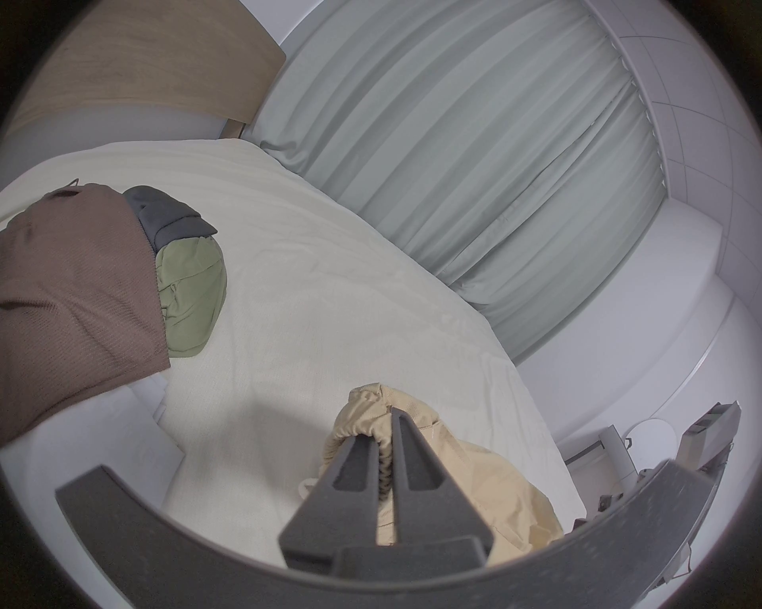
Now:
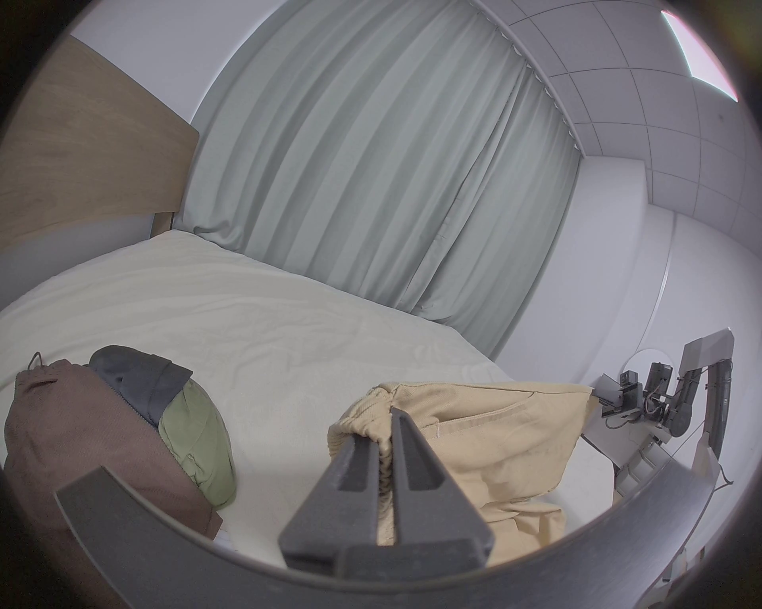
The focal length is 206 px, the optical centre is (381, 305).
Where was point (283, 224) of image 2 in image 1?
[349, 159]
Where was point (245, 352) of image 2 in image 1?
[276, 242]
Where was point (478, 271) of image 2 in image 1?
[530, 269]
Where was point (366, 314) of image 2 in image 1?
[405, 267]
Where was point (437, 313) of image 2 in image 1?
[476, 296]
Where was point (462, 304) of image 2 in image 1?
[503, 297]
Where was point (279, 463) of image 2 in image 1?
[263, 340]
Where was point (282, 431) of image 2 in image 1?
[281, 315]
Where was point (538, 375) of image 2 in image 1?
[551, 399]
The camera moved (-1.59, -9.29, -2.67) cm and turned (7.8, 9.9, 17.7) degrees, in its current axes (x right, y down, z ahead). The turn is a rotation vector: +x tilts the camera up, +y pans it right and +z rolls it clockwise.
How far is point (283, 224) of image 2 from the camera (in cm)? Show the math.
Match in image 1: (349, 159)
Lens distortion: too large to triangulate
Estimated depth ≈ 94.7 cm
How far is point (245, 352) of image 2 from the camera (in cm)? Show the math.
Match in image 1: (276, 242)
Lens distortion: too large to triangulate
Estimated depth ≈ 36.2 cm
